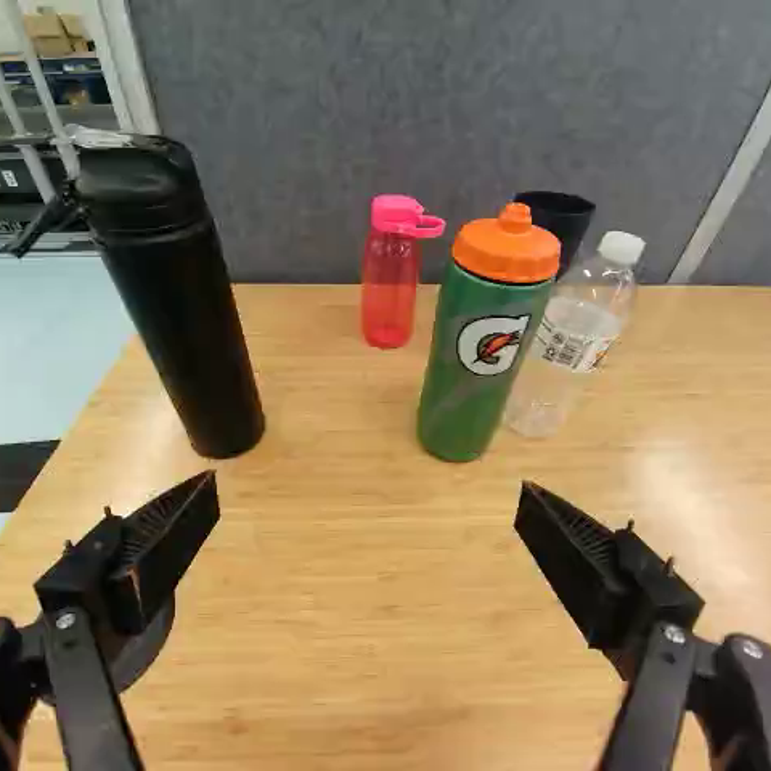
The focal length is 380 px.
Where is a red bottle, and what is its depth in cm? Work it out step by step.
Location: (389, 291)
Edge pixels: (388, 350), (410, 199)
Size in pixels = √((410 − 388)² + (350 − 199)²) = 153 px
Actual size ≈ 17.0 cm
Depth = focal length × actual size ÷ size in pixels = 380 × 17.0 ÷ 153 = 42.2 cm
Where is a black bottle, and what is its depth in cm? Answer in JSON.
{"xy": [179, 307], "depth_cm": 24.1}
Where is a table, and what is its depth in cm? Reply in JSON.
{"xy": [368, 609], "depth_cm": 26.0}
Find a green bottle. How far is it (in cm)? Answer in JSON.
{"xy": [469, 386], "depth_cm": 29.8}
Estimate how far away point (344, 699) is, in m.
0.22
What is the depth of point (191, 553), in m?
0.16
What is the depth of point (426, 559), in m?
0.29
